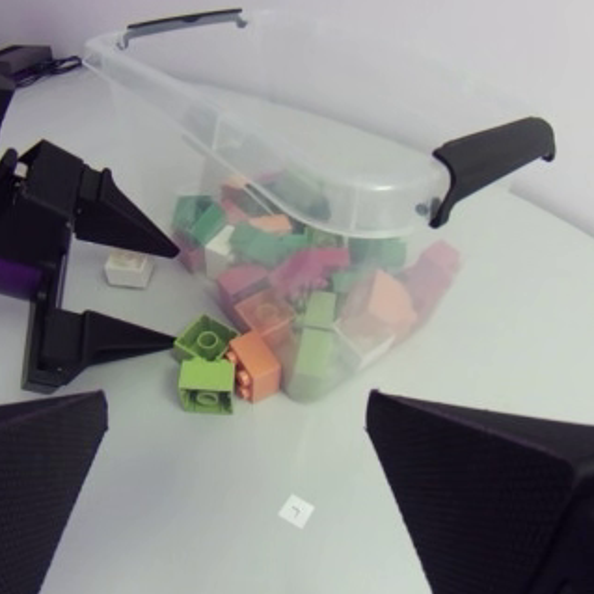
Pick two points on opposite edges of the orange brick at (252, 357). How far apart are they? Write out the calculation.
Actual size ≈ 4.3 cm
Edge pixels: (247, 331), (262, 398)
Apparent size = sqrt((262 - 247)^2 + (398 - 331)^2) = 69 px
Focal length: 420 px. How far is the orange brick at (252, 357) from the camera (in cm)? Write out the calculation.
Distance = focal length * actual size / apparent size = 420 * 4.3 / 69 = 26.2 cm
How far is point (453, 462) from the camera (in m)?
0.06
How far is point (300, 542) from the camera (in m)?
0.20
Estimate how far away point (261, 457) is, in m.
0.24
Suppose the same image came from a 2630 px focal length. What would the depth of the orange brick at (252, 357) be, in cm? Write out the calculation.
Distance = focal length * actual size / apparent size = 2630 * 4.3 / 69 = 163.9 cm
